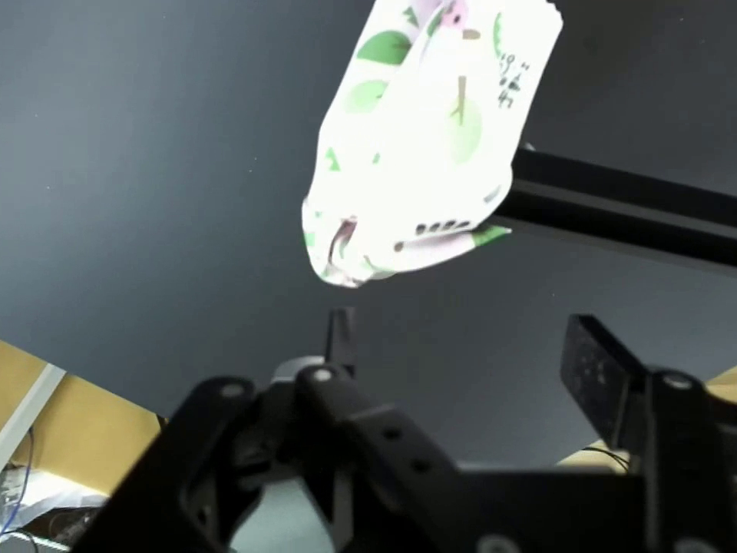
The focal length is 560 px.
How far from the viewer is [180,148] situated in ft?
1.405

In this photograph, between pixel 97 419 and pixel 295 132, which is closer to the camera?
pixel 295 132

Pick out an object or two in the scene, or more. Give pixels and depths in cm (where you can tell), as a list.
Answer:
- bar (673, 208): 18.7 cm
- cloth (431, 131)

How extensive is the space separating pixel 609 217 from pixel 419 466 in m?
0.134

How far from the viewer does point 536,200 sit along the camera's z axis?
185 mm

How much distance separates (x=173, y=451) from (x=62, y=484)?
54.76 inches

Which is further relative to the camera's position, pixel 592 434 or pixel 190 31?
pixel 592 434

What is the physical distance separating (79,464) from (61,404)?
0.145m

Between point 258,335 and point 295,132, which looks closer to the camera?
point 295,132

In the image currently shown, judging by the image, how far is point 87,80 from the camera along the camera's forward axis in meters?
0.399

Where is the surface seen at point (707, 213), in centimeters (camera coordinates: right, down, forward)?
(11.3, -2.1, 19.1)

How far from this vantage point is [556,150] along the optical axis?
41.5 cm

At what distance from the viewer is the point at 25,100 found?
0.411 m

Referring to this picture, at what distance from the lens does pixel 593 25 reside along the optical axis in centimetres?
36.1

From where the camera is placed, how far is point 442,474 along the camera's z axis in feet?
0.280

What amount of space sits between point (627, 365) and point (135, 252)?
0.446 metres

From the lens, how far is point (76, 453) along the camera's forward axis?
1.261 meters

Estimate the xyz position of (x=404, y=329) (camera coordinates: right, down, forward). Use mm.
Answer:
(34, 50, 534)
